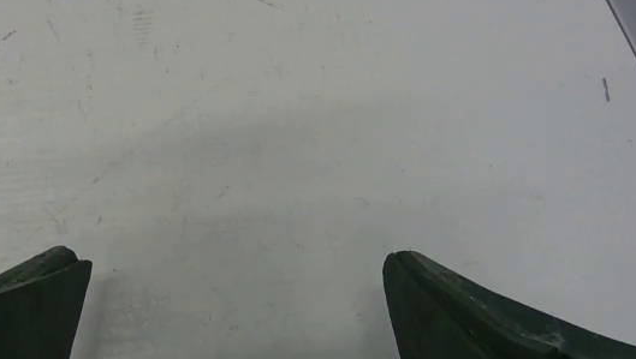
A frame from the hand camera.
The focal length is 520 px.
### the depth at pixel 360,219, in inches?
I'd estimate 8.0 inches.

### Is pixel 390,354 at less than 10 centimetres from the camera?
no

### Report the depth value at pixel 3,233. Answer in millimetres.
Looks like 162 millimetres.

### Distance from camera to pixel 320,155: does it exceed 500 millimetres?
no

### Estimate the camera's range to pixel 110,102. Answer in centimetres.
19.1 centimetres from the camera.

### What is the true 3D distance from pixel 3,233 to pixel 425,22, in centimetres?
They're about 20.1 centimetres apart.

